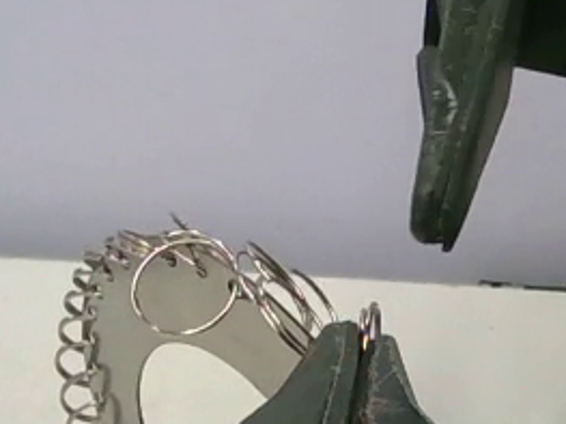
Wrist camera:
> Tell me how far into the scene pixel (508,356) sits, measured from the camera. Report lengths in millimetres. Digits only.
627
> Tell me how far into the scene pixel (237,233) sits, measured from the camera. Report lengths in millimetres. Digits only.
815
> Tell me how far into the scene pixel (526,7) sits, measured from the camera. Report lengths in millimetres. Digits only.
175
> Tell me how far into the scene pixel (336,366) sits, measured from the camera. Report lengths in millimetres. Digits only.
120
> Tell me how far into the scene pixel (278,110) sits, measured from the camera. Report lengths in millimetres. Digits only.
746
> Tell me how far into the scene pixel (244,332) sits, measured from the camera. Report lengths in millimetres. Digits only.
188
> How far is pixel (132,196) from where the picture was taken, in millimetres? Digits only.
824
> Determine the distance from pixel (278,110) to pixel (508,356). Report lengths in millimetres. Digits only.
289
